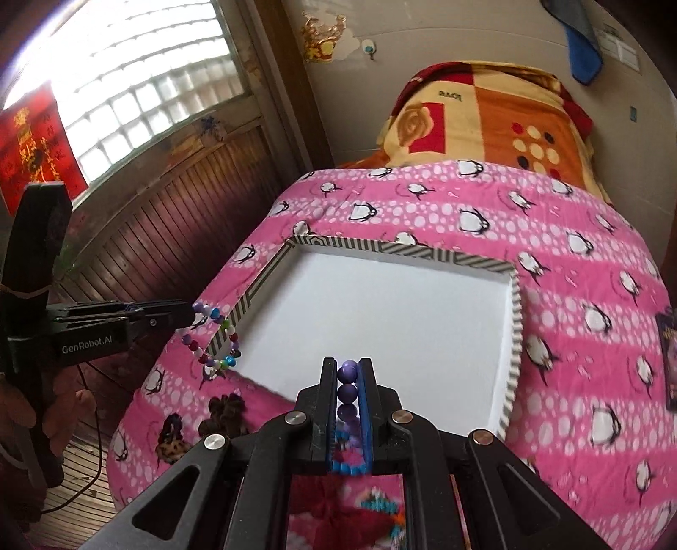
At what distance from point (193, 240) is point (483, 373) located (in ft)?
1.944

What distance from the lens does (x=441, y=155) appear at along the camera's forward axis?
1.466 feet

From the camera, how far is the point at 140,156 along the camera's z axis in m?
0.327

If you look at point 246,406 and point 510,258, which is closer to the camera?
point 246,406

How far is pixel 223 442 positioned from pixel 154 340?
20.91 inches

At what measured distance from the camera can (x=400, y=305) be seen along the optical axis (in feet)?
1.003

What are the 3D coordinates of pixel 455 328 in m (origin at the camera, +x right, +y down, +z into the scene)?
(0.127, 0.031, 0.268)

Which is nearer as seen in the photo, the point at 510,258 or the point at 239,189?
the point at 510,258

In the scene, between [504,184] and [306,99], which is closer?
[504,184]

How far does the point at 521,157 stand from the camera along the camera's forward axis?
1.239 feet

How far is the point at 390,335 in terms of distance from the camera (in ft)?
0.932

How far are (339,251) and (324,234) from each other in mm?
75

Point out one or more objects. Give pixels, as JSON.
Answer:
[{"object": "multicoloured bead bracelet", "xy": [214, 339]}]

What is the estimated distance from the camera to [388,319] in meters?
0.298

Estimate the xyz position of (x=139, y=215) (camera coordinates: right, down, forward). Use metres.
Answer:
(-0.388, -0.163, 0.372)

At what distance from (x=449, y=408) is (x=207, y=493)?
0.227 metres

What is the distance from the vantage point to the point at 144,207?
378 millimetres

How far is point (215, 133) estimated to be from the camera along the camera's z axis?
460mm
